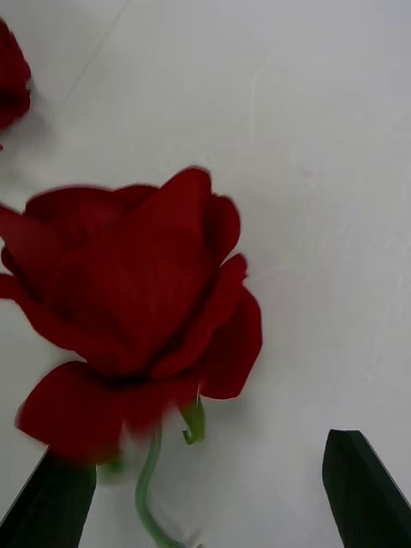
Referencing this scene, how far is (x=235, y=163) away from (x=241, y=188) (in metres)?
0.011

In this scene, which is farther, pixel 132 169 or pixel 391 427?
pixel 132 169

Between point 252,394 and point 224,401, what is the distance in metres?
0.011

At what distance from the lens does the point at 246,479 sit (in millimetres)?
132

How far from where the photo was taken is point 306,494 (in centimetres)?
12.9

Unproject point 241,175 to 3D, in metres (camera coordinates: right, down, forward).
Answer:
(0.017, -0.043, 0.144)

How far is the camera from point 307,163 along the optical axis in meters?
0.141

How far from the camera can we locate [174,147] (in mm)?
148

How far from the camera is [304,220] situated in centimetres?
13.9

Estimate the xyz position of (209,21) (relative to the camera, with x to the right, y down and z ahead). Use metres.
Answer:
(0.004, -0.116, 0.152)

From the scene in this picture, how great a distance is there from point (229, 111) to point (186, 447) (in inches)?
5.64

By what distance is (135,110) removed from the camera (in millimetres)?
152

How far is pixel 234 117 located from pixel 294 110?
0.026 meters

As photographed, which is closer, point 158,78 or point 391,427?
point 391,427

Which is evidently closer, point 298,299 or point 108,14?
point 298,299

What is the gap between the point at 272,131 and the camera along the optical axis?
144 mm

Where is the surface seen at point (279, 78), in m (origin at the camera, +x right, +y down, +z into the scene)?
(0.034, -0.086, 0.146)

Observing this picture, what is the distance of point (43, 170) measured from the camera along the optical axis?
0.154 m

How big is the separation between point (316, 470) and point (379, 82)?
0.529ft

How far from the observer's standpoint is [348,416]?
0.130 meters

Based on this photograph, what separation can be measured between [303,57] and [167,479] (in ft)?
0.616
